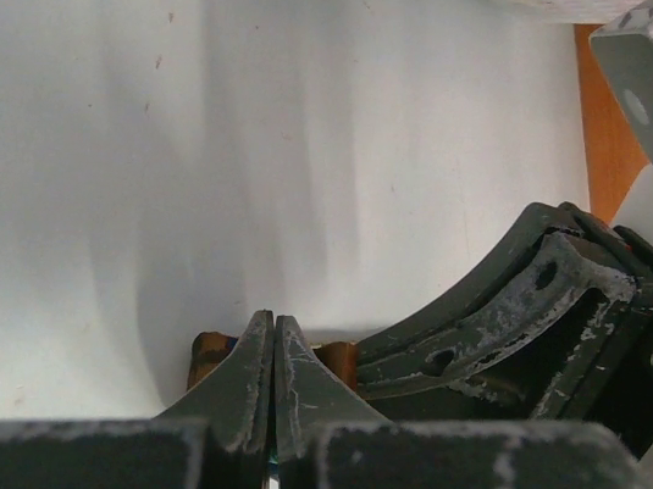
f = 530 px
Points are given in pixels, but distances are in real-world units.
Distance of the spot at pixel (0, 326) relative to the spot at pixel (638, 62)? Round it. 16 cm
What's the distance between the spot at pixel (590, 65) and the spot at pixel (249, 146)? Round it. 36 cm
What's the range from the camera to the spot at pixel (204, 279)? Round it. 17 cm
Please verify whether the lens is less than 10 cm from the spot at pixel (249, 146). no
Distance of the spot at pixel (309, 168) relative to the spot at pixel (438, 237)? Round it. 11 cm
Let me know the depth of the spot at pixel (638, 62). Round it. 12 cm
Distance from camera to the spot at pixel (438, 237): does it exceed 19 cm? yes
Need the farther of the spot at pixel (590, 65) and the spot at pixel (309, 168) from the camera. the spot at pixel (590, 65)
